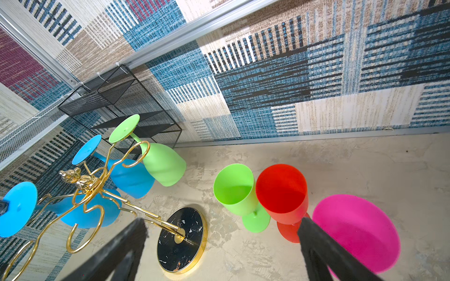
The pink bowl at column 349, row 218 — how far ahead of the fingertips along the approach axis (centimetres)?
Approx. 9.7 cm.

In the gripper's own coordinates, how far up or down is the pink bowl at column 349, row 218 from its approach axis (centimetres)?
11.7 cm down.

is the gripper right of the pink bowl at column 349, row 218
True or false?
false

